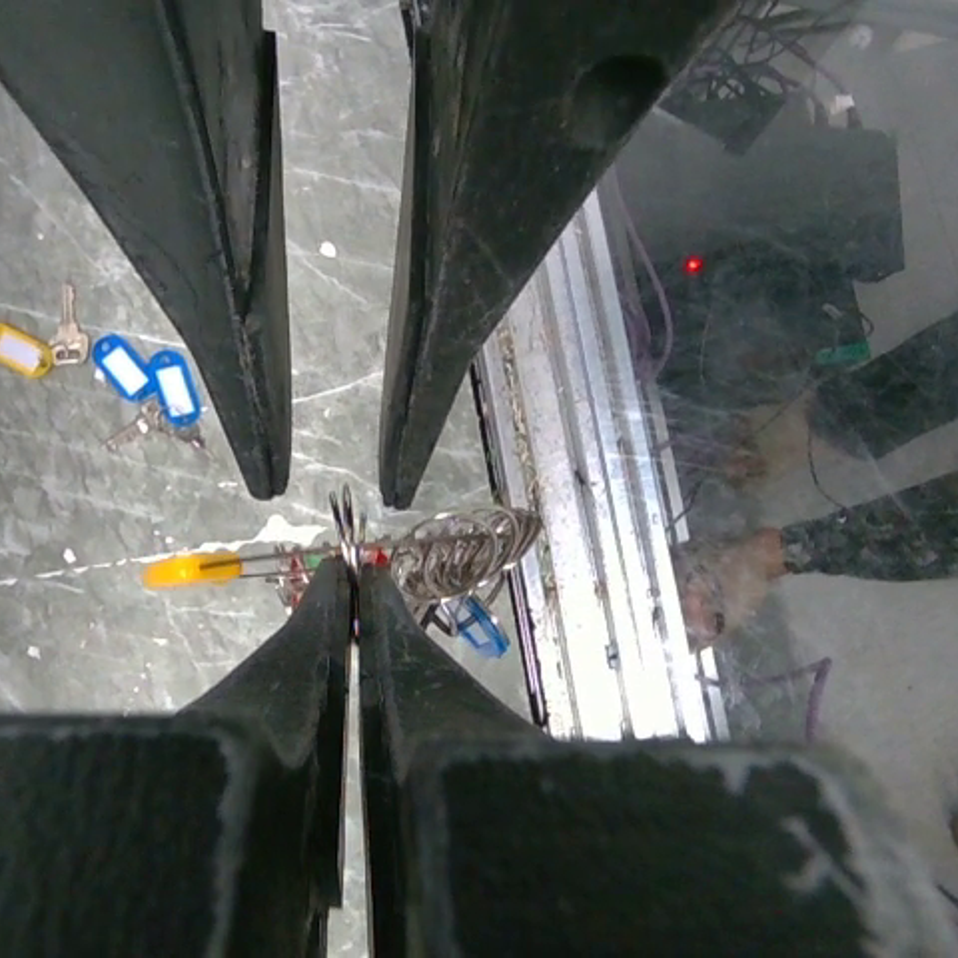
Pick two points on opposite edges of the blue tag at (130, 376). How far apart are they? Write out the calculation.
Real size ~ 4.9 cm
Opposite edges: (102, 337), (146, 399)
Apparent size = sqrt((146 - 102)**2 + (399 - 337)**2) = 76 px
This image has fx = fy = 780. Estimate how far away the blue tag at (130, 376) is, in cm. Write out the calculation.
Depth = focal length * real size / apparent size = 780 * 4.9 / 76 = 50.3 cm
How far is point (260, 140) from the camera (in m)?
0.09
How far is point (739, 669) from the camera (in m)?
0.46
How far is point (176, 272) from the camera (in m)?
0.08
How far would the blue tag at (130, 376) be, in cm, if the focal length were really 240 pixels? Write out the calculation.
Depth = focal length * real size / apparent size = 240 * 4.9 / 76 = 15.5 cm
